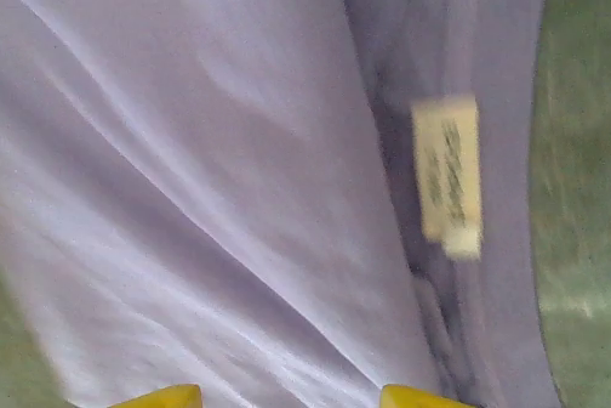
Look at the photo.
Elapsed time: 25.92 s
<question>Guess how far the white label at (446, 179) is from the lens.</question>
<answer>13.5 centimeters.</answer>
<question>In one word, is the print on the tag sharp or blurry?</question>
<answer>Blurry</answer>
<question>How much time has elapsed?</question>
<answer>25.92 s</answer>
<question>Find the true width of the white label at (446, 179).</question>
<answer>1.8 centimeters.</answer>
<question>real length of the white label at (446, 179)?</question>
<answer>4.7 centimeters.</answer>
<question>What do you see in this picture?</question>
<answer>A close-up of pale purple fabric with a cream tag on it, lying over a greenish surface, with two yellow gripper tips at the bottom edge.</answer>
